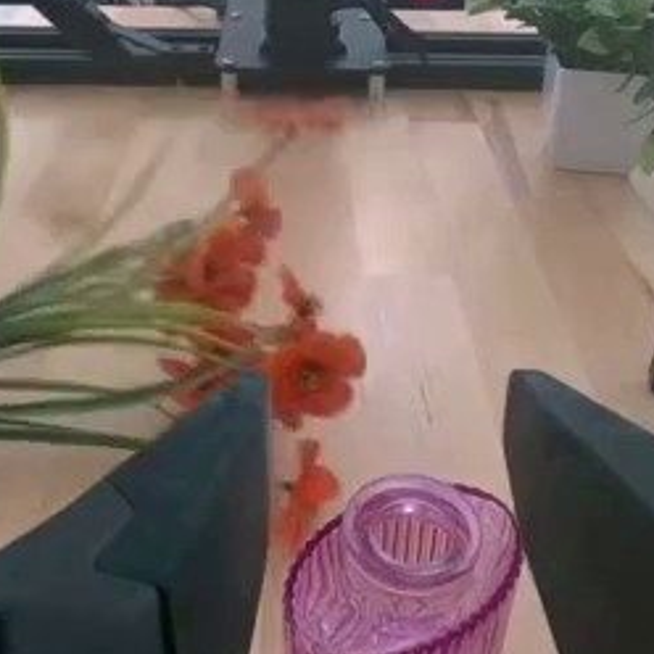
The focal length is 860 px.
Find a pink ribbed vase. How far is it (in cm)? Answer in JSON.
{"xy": [404, 576], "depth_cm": 20.4}
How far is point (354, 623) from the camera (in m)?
0.20
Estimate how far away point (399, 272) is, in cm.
43.7
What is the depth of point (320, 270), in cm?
43.8
